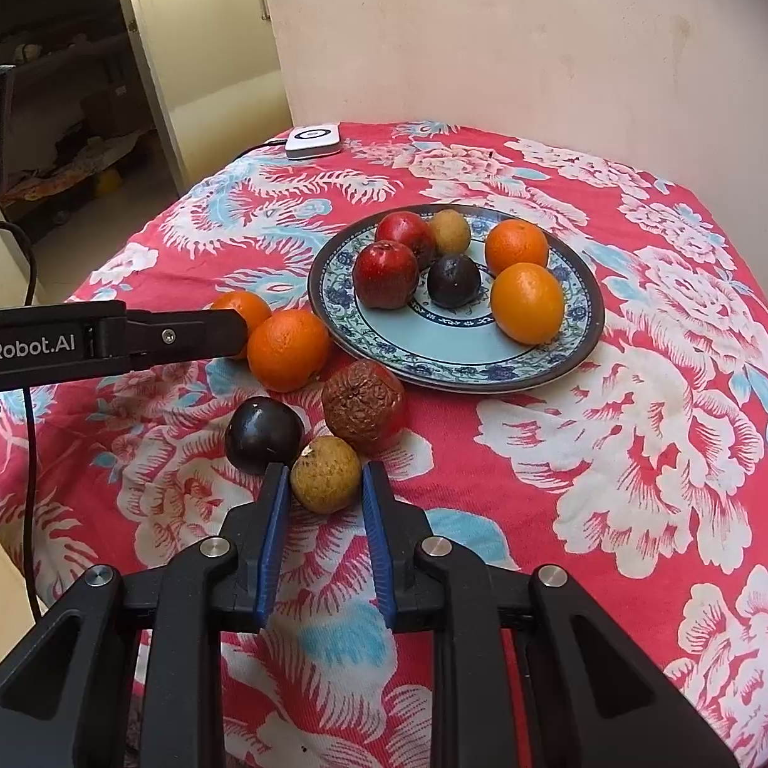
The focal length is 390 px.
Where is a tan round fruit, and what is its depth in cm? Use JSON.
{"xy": [325, 478], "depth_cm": 11.5}
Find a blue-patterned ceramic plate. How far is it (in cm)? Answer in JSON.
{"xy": [453, 351], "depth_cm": 16.0}
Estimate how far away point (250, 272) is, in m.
0.227
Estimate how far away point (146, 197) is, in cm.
199.3
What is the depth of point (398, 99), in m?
0.389
